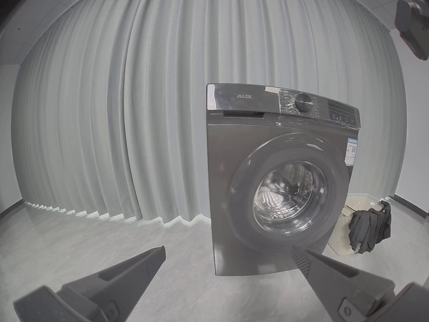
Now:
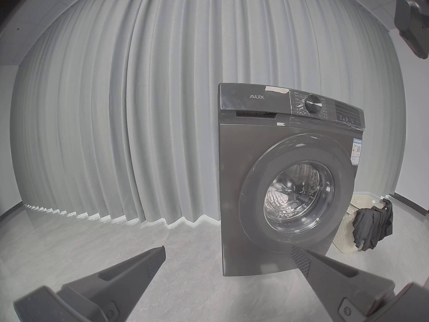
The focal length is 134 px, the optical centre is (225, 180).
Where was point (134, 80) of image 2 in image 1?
[132, 81]
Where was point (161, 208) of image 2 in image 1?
[157, 207]
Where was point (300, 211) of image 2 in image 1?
[292, 212]
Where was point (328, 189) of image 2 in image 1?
[321, 190]
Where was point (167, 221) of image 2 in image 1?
[163, 220]
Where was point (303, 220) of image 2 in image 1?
[295, 222]
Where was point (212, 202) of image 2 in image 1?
[208, 201]
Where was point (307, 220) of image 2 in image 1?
[299, 222]
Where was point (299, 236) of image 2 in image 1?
[290, 238]
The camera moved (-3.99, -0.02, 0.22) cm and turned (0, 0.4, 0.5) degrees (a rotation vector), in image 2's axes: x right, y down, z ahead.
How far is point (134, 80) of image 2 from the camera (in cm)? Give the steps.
Match in image 1: (132, 81)
Lens distortion: too large to triangulate
Depth by eye ≈ 68.2 cm
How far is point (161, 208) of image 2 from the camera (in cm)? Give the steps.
Match in image 1: (157, 207)
Lens distortion: too large to triangulate
Depth by eye ≈ 103.8 cm
